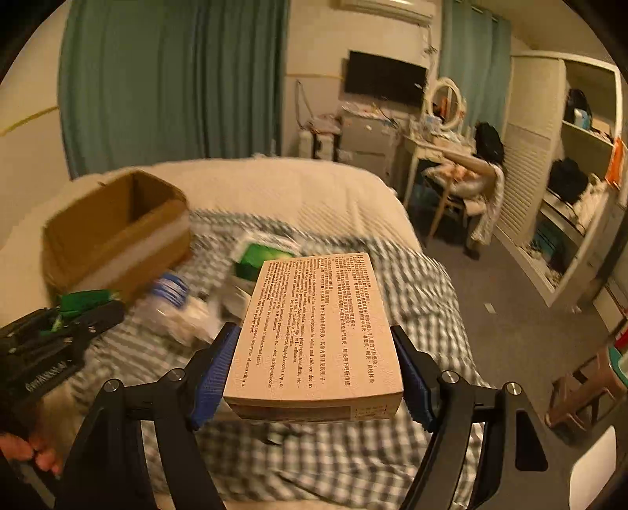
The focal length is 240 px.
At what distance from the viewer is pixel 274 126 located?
6.679 feet

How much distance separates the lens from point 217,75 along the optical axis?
5.527ft

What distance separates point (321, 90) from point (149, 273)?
214.9 centimetres

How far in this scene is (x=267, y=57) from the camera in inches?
62.92

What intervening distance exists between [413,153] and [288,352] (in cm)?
204.5

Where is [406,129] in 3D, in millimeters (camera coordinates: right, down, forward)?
(845, -1234, 1872)

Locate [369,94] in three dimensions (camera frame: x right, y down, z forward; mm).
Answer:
(490, -1497, 1732)

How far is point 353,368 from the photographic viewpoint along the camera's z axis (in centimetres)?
8.9

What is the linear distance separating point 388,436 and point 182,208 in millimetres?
452

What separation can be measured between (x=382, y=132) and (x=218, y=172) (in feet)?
5.146

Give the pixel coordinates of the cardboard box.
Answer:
[118,231]

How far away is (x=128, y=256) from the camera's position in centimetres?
28.9

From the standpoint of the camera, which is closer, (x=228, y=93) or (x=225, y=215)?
(x=225, y=215)

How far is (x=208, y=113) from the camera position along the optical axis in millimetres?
1907

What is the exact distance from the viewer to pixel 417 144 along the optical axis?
1.630m

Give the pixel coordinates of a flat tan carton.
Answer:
(318, 329)

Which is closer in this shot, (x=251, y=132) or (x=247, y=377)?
(x=247, y=377)

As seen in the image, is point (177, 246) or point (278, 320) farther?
point (177, 246)

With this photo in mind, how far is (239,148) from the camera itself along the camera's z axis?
2.178 metres

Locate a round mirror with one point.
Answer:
[443, 102]
